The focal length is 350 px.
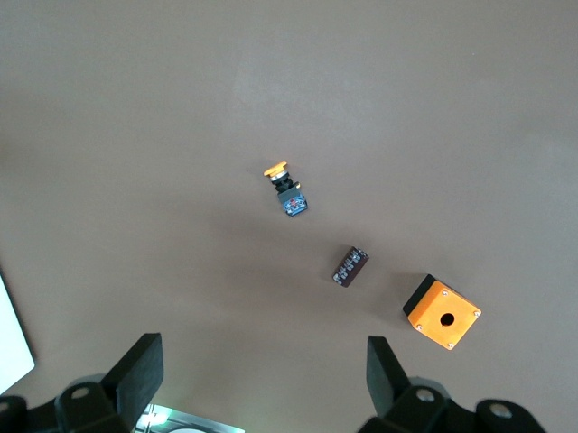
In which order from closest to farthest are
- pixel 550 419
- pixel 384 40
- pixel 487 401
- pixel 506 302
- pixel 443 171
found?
1. pixel 487 401
2. pixel 384 40
3. pixel 443 171
4. pixel 506 302
5. pixel 550 419

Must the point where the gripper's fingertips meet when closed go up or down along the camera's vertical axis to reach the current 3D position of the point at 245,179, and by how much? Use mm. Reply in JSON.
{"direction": "up", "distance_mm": 120}

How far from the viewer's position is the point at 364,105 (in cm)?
52.6

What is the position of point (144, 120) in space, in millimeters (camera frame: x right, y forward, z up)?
(-228, 539, 151)

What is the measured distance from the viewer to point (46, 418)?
0.334ft

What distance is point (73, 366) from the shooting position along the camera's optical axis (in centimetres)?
62.2

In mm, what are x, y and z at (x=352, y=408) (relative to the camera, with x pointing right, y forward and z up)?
(110, 621, -341)

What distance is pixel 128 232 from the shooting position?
22.56 inches

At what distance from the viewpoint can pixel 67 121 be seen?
54.2 cm

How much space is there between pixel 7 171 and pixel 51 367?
13.85 inches

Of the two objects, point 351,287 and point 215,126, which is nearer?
point 215,126

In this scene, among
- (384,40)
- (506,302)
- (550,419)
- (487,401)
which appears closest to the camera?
(487,401)

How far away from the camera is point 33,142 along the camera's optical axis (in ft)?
1.804

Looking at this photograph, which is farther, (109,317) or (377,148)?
(109,317)

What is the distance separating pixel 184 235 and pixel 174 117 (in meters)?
0.187

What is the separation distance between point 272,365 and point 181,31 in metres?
0.560

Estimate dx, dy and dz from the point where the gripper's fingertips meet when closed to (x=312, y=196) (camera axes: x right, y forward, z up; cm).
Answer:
(4.5, 39.0, 9.4)

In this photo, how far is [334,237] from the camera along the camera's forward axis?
0.565 meters

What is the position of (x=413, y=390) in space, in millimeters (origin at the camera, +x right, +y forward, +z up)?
(38, 108, -54)

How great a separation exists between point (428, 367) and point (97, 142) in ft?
2.179

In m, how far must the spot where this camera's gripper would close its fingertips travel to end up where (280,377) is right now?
0.502

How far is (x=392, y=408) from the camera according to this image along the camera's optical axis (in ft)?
0.332

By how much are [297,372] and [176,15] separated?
60.5 cm

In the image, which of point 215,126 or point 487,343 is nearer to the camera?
point 215,126

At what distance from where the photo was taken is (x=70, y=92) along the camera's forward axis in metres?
0.534

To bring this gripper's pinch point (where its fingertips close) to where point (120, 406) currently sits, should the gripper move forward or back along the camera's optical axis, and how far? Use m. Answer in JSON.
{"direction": "back", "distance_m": 0.050}

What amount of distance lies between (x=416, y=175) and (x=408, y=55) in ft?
0.583
